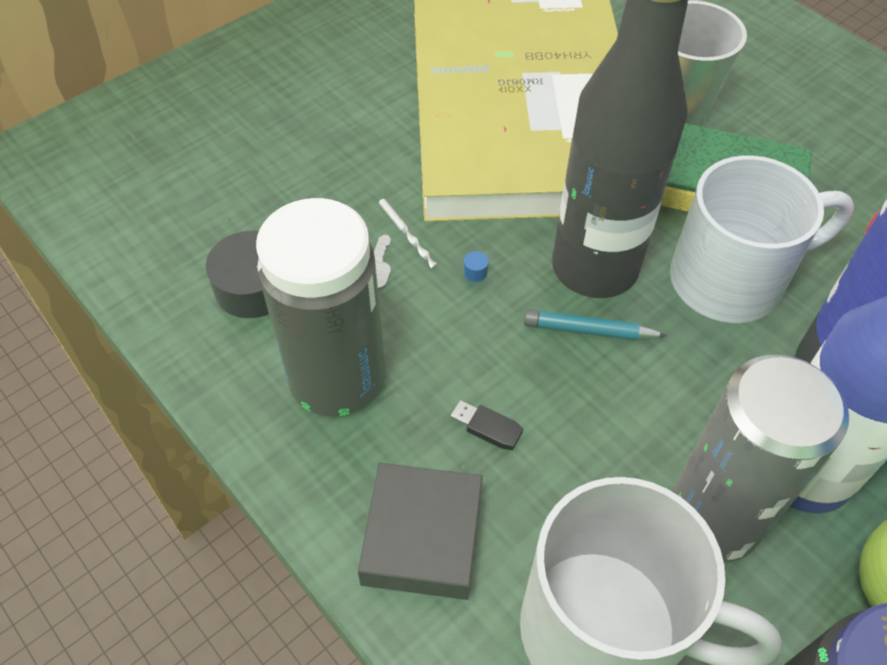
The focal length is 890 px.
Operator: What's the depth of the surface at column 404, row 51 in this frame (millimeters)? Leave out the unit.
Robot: 730
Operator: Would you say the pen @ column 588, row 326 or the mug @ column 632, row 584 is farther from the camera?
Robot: pen
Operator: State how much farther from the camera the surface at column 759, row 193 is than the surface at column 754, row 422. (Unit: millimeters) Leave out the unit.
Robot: 193
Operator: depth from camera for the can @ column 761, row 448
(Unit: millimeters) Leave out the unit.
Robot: 382
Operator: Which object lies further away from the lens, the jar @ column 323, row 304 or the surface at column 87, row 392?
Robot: surface at column 87, row 392
